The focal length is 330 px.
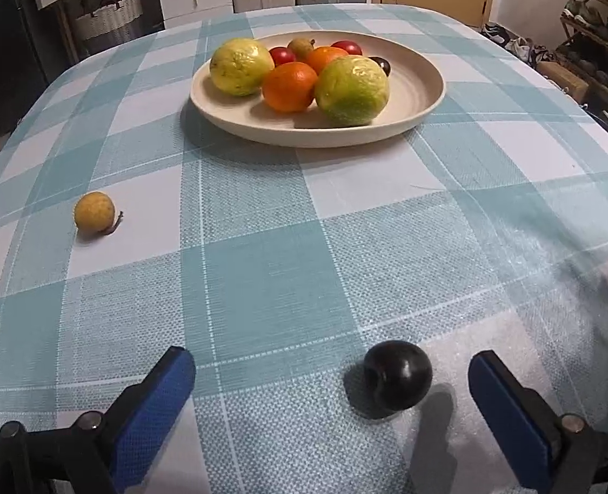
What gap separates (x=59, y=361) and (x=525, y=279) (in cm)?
28.9

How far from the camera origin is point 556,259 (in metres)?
0.178

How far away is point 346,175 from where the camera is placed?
226mm

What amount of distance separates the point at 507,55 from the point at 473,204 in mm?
420

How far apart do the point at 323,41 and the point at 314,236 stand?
0.283 meters

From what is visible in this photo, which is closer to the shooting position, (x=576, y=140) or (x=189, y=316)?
(x=189, y=316)

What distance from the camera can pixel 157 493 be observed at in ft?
0.370

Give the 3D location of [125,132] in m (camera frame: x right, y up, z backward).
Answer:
(-0.182, 0.115, -0.287)

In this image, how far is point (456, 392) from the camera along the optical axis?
137 mm

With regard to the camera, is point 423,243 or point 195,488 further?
point 423,243

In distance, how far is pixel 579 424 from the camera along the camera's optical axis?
5.6 centimetres

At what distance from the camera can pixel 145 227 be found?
0.208 m

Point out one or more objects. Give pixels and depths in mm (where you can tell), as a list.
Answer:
- table (259,262): 187 mm
- plate (415,102)
- dark plum (398,382): 120 mm
- small yellow fruit (94,211): 191 mm

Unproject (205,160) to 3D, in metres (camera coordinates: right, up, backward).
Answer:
(-0.077, 0.067, -0.246)

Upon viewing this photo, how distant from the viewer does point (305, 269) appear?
0.601 ft

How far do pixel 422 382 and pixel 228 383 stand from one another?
89 mm

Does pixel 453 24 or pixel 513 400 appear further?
pixel 453 24

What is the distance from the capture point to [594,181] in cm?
22.6
